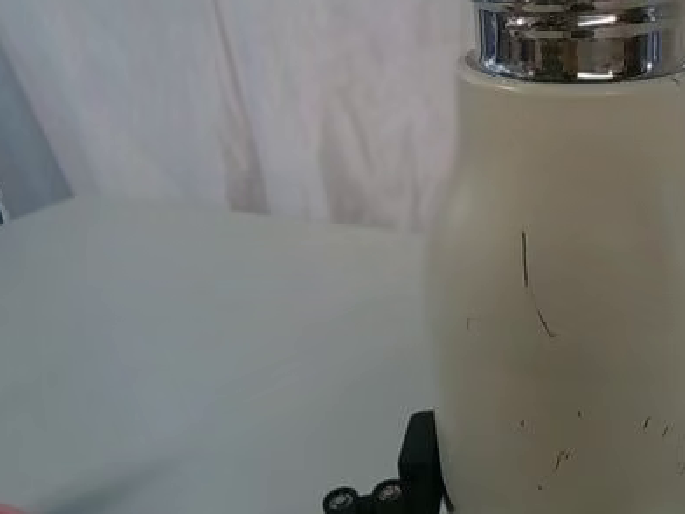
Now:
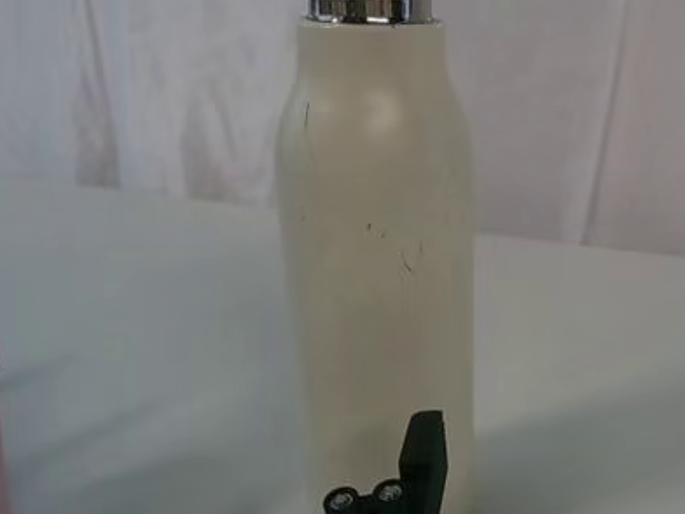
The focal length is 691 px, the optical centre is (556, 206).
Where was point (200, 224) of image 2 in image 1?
[337, 254]
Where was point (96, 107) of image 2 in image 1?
[237, 124]
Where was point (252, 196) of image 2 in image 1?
[393, 213]
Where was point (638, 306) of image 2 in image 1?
out of view
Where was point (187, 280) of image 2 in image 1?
[319, 333]
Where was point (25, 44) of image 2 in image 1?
[169, 64]
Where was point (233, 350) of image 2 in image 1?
[362, 442]
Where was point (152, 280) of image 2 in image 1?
[283, 333]
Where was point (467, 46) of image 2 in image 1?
hidden
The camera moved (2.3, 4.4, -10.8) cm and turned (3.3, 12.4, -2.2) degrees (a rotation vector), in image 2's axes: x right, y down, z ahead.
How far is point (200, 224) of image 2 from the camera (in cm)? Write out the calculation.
In image 1: (337, 254)
Lens distortion: small
With the camera's turn undone = (337, 254) rotated by (-3.3, -12.4, 2.2) degrees = (153, 289)
Disparity in y = 289 - 224 = 65 px
Pixels from centre = 289 - 206 = 83 px
Depth = (focal length × move down - pixels from centre × move ahead) / disparity = (691 × 4.4 - 83 × (-10.8)) / 65 = (3040.4 - (-896.4)) / 65 = 3936.8 / 65 = 60.6 cm
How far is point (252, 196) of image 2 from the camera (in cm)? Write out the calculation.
In image 1: (393, 213)
Lens distortion: small
With the camera's turn undone = (393, 213) rotated by (-3.3, -12.4, 2.2) degrees = (222, 245)
Disparity in y = 245 - 196 = 49 px
Pixels from centre = 245 - 206 = 39 px
Depth = (focal length × move down - pixels from centre × move ahead) / disparity = (691 × 4.4 - 39 × (-10.8)) / 49 = (3040.4 - (-421.2)) / 49 = 3461.6 / 49 = 70.6 cm
